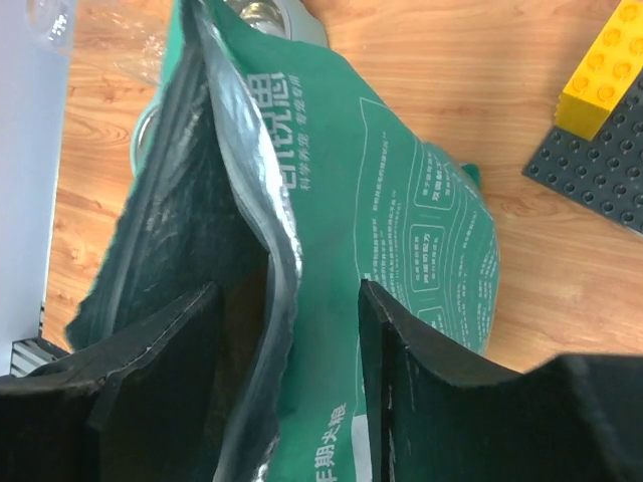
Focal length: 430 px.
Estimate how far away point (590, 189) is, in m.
0.362
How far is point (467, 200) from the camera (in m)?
0.241
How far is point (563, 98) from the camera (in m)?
0.300
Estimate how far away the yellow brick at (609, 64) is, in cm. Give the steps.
Actual size ≈ 3.2 cm
Edges: (589, 50), (633, 80)
Size in the image = √((633 - 589)² + (80 - 50)²) = 53 px
Distance = focal length × actual size / size in the image = 430 × 3.2 / 53 = 26.0 cm
